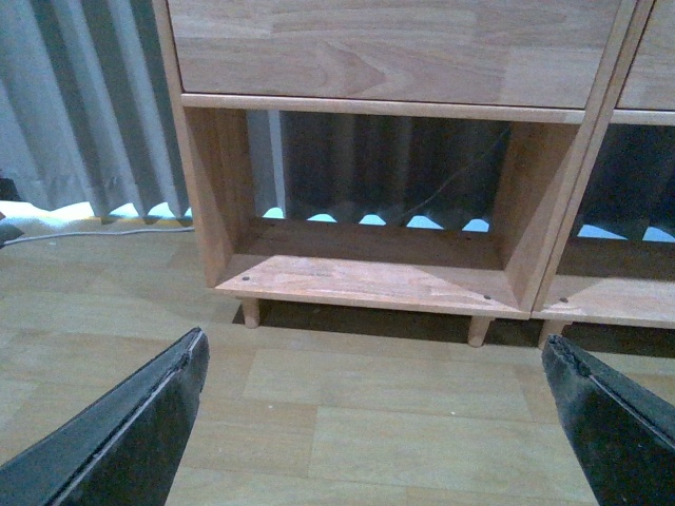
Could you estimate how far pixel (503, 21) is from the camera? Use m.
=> Estimated at 0.495m.
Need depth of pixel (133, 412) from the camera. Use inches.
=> 2.8in from the camera.
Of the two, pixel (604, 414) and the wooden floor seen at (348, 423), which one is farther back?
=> The wooden floor seen at (348, 423) is further away.
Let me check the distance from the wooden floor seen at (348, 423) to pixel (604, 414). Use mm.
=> roughly 660mm
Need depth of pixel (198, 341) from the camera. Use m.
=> Its depth is about 0.096m.
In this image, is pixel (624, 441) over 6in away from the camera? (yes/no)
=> no
